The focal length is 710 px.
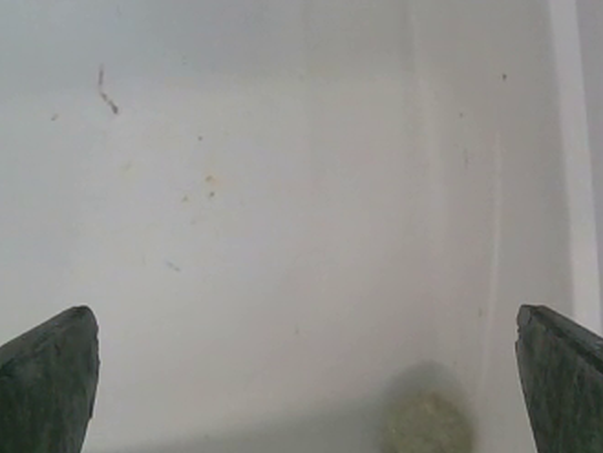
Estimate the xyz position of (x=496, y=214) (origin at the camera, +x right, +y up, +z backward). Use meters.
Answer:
(0.066, 0.004, -0.240)

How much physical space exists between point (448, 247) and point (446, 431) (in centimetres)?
6.7

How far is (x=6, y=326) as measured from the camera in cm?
26.2

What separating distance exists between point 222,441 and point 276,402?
0.025 m

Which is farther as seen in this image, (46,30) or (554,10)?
(46,30)

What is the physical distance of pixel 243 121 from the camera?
0.868 feet

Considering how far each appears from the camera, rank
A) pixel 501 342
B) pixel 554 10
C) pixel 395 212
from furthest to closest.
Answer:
pixel 395 212
pixel 501 342
pixel 554 10

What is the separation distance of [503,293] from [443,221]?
0.038m

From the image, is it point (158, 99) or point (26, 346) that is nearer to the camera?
point (26, 346)

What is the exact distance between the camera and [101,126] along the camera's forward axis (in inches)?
10.31

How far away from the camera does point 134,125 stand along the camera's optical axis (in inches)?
10.33

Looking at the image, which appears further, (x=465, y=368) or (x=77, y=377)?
(x=465, y=368)

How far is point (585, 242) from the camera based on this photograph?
7.67 inches

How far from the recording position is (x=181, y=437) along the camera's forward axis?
0.266 m

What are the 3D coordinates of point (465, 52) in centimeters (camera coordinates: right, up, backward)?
(5.8, 6.1, -24.9)

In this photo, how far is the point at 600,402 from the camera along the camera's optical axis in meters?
0.106

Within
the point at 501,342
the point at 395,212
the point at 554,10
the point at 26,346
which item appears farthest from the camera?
the point at 395,212

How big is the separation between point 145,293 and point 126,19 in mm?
100

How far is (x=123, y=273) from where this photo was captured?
0.264 m

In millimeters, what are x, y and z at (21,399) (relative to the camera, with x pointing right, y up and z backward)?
(-44, -27, -111)

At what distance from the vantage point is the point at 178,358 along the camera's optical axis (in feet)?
0.872

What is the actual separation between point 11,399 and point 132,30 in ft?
0.600

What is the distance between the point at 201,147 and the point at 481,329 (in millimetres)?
122
